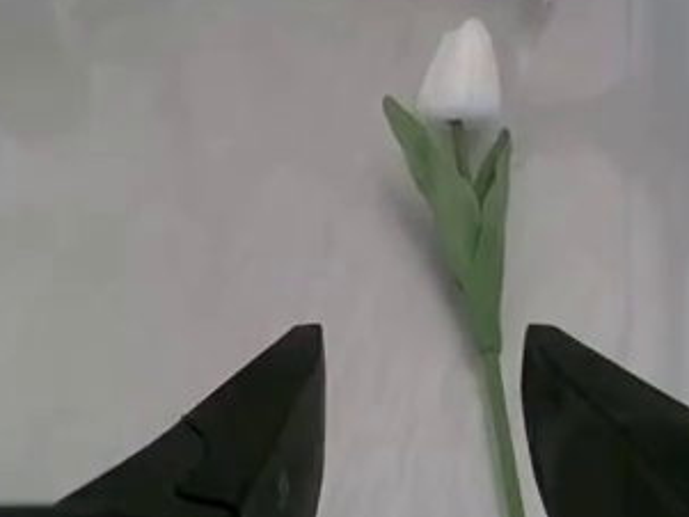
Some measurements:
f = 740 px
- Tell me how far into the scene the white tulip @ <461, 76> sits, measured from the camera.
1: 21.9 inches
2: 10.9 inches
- 2
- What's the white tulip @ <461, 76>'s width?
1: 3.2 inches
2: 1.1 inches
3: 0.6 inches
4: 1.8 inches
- 2
